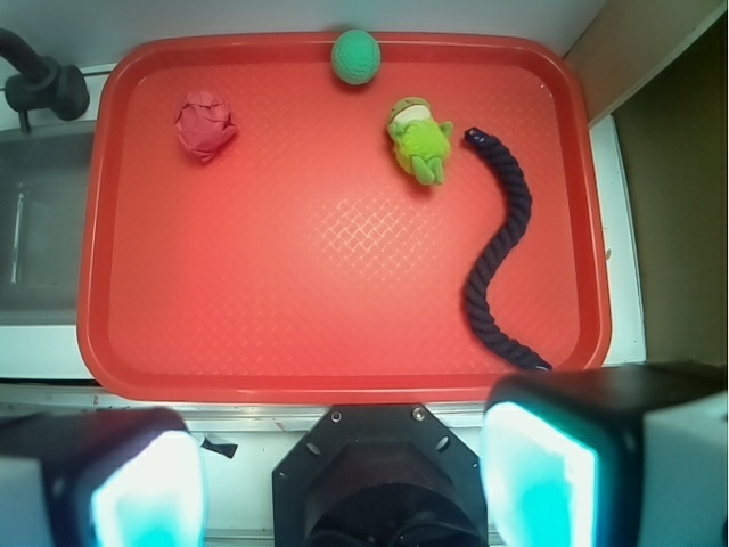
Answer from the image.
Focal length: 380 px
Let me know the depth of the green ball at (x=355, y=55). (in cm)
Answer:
The camera is 29.3cm from the green ball at (x=355, y=55).
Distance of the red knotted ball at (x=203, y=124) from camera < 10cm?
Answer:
no
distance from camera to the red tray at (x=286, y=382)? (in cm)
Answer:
I'd say 28.3cm.
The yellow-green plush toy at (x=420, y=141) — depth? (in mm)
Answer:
Estimated at 283mm.
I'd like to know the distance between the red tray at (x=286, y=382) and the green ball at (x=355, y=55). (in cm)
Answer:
Around 26.2cm.
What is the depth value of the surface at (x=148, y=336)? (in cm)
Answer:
Roughly 29.1cm.
